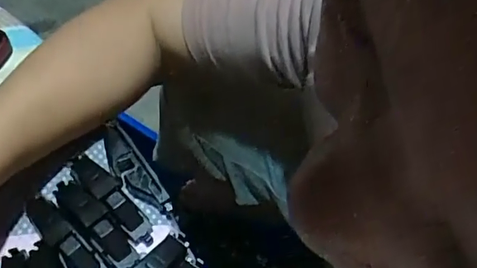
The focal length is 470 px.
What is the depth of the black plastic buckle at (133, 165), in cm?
32.3
